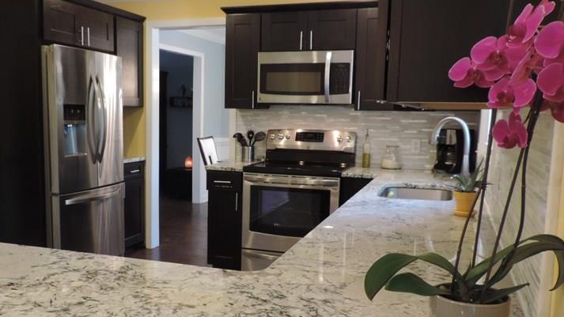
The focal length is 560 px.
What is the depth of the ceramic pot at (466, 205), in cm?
247.3
